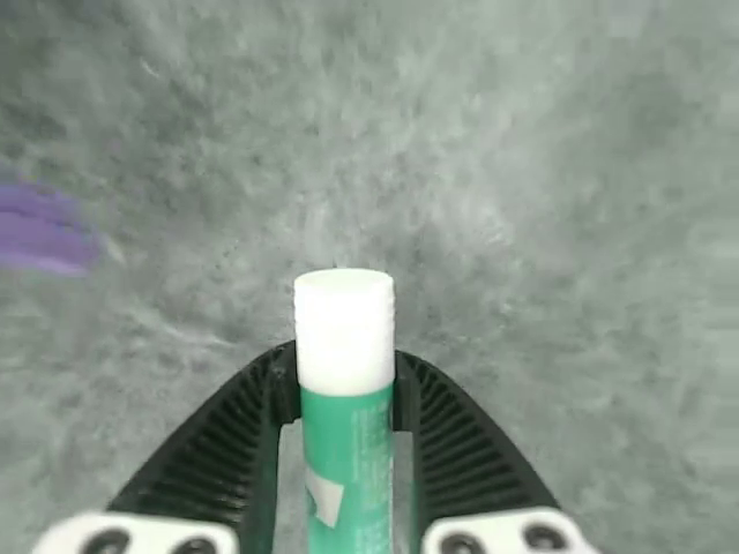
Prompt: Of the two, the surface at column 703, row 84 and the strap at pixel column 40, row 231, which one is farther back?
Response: surface at column 703, row 84

